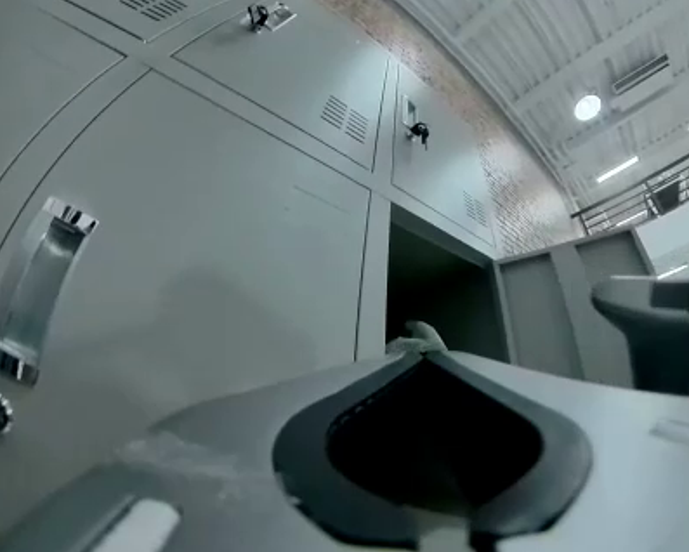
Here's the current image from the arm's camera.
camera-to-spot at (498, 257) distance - 16.3 inches
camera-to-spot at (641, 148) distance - 108.2 inches
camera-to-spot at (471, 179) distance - 18.1 inches
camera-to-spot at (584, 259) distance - 12.0 inches
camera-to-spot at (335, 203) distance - 10.0 inches
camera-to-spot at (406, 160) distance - 13.8 inches
